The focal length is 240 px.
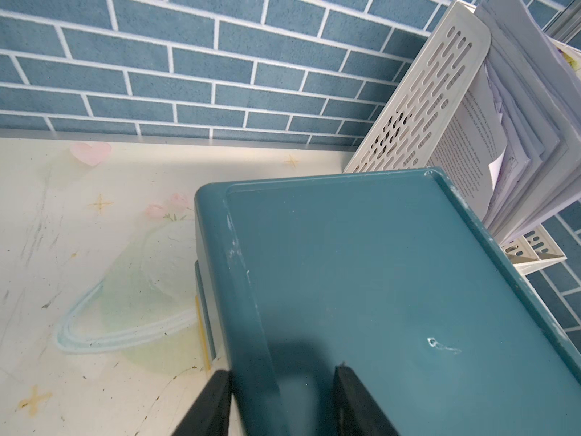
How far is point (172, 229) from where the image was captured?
13.70 inches

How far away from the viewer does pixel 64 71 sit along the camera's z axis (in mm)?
338

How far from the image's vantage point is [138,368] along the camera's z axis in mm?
254

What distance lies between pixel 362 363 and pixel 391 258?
57 millimetres

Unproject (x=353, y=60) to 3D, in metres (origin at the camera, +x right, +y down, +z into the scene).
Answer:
(0.108, -0.252, 0.438)

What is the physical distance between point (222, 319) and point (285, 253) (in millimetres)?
41

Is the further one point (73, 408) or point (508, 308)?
point (73, 408)

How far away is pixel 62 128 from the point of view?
0.395 meters

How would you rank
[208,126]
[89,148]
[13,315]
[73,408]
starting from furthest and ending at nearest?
[208,126] > [89,148] > [13,315] > [73,408]

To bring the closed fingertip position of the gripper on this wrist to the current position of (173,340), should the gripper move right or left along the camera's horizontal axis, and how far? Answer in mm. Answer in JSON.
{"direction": "left", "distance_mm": 135}

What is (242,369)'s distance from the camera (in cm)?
8.2

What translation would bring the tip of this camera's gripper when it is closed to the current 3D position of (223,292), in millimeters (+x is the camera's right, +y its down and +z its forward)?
(-24, -27, 5)

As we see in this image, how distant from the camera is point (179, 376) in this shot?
0.855 ft

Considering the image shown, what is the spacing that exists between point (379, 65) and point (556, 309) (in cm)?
60.9

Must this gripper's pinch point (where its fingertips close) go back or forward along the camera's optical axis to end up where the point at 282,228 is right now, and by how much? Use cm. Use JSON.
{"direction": "forward", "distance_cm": 3.3}

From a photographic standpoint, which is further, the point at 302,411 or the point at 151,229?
the point at 151,229

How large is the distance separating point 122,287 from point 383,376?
310 mm

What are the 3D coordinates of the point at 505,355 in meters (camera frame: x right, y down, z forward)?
(0.110, 0.066, 0.125)

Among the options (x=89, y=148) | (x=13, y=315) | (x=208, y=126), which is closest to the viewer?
(x=13, y=315)

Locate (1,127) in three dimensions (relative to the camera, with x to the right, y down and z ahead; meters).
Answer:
(-0.445, -0.131, 0.368)

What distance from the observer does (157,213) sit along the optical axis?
0.354 metres

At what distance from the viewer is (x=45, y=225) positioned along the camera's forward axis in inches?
11.80

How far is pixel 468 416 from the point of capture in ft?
0.339

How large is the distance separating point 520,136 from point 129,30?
458 mm

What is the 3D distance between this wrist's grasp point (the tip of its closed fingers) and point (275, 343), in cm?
1.0

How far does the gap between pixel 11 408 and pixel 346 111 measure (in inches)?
24.09

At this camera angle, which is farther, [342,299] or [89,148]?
[89,148]
